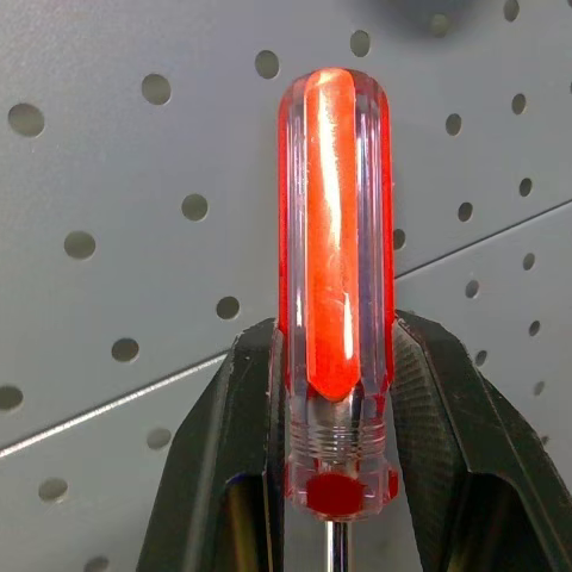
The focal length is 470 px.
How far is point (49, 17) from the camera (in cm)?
8.7
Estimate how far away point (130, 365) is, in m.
0.107
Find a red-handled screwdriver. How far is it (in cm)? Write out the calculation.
Pixel: (330, 273)
Edge pixels: (331, 68), (339, 521)
Apparent size = sqrt((339 - 331)^2 + (521 - 68)^2) = 453 px
Real size: about 8.7 cm
Distance = focal length * real size / apparent size = 470 * 8.7 / 453 = 9.0 cm
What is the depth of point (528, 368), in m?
0.162
